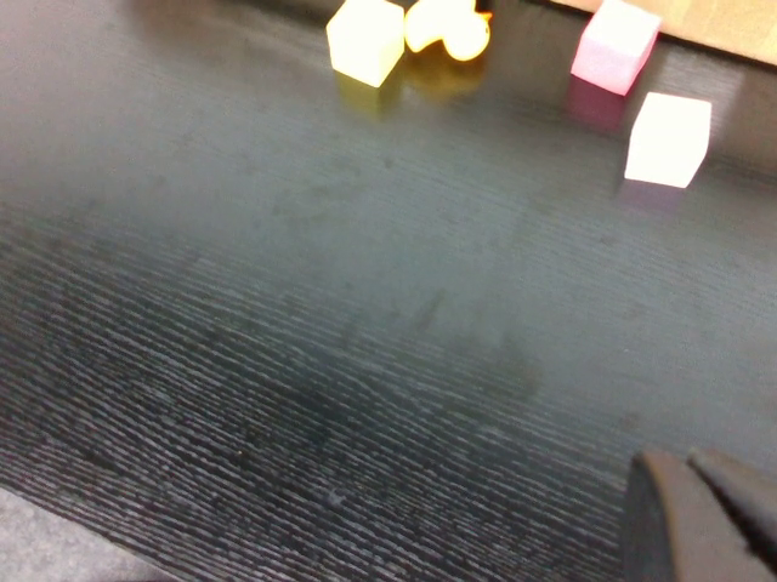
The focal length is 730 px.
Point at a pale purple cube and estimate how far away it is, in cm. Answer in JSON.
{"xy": [667, 138], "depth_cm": 42.7}
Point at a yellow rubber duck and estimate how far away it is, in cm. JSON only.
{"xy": [448, 24], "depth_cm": 48.9}
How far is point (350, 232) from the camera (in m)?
0.443
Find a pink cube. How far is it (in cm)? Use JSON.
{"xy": [616, 45], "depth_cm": 46.3}
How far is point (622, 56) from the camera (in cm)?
46.4
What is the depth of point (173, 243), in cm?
44.1
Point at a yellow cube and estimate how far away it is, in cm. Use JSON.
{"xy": [366, 40], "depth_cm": 47.0}
